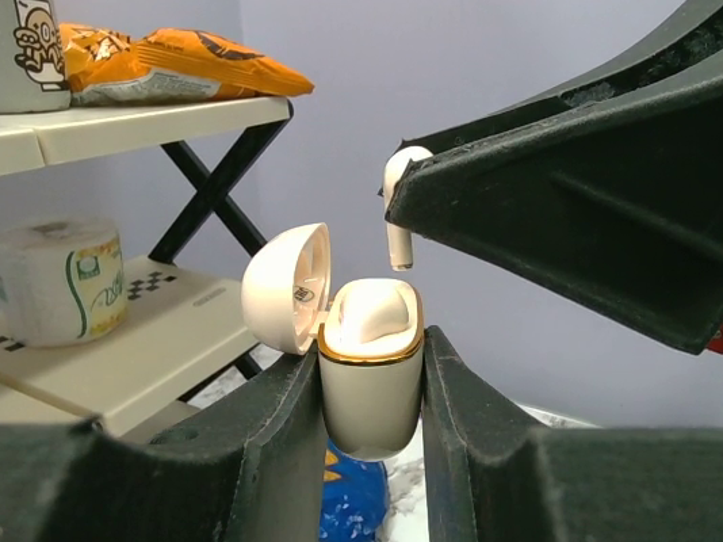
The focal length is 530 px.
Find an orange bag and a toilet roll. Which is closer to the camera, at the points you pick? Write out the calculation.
Orange bag: at (173, 65), depth ≈ 38.3 cm
Toilet roll: at (60, 273), depth ≈ 44.8 cm
Comparison: 38.3 < 44.8
Answer: orange bag
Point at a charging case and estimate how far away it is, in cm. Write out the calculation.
Location: (370, 332)
Edge pixels: (277, 236), (416, 423)
Size in pixels = √((416 - 277)² + (423 - 236)²) = 233 px
Real size ≈ 5.1 cm
Distance = focal length × real size / size in pixels = 530 × 5.1 / 233 = 11.6 cm
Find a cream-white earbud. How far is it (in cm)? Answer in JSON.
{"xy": [400, 239], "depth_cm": 13.5}
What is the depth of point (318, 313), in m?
0.129
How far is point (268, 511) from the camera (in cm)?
7.3
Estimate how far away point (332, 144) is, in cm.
80.6
